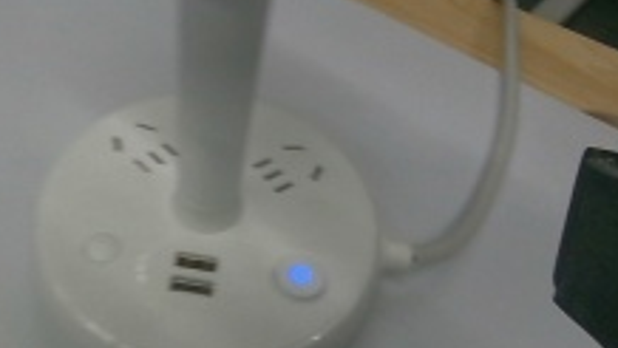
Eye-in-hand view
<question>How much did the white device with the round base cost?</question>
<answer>I can't tell its price from the photo.</answer>
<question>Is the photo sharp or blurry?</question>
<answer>The photo is somewhat blurry, with soft edges and little fine detail.</answer>
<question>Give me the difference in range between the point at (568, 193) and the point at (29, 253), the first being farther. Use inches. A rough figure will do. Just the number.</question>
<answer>3</answer>
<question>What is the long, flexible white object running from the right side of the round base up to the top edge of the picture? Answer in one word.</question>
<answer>Cord</answer>
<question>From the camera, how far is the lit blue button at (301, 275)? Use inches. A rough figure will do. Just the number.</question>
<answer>8</answer>
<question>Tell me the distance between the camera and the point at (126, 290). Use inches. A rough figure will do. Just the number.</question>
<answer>7</answer>
